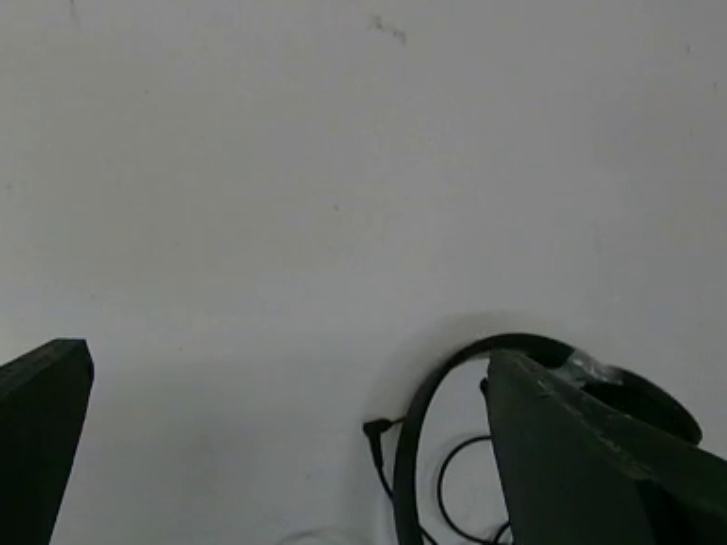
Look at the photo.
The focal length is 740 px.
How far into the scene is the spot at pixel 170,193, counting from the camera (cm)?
I'd say 34.6 centimetres.
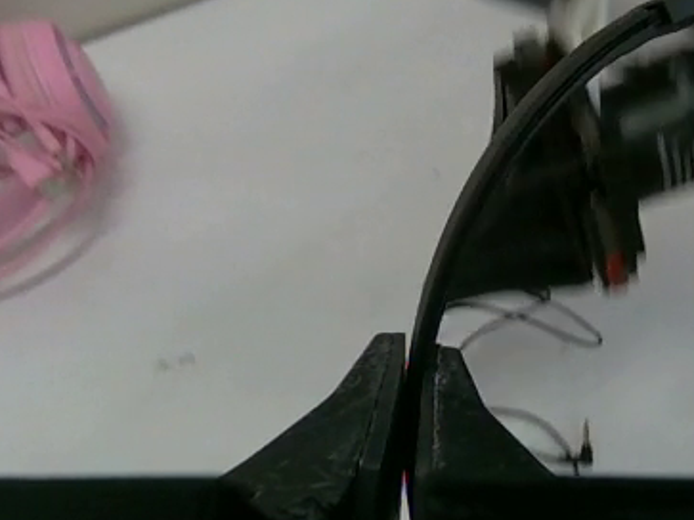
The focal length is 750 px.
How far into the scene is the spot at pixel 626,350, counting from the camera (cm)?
I'd say 52.3 centimetres.
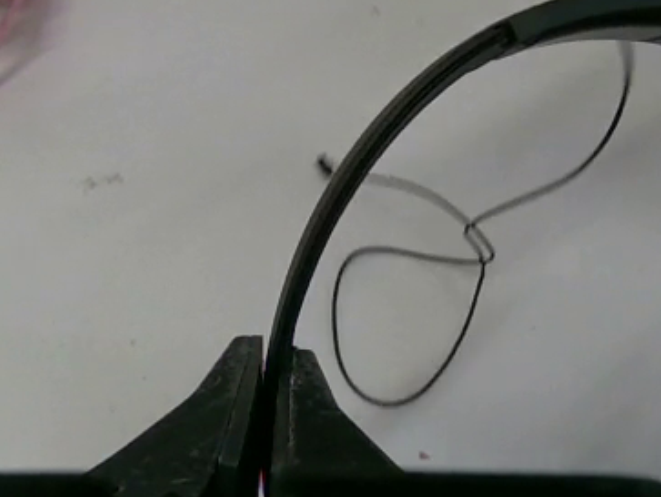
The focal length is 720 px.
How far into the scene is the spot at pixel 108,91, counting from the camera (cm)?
I'd say 49.6 centimetres.
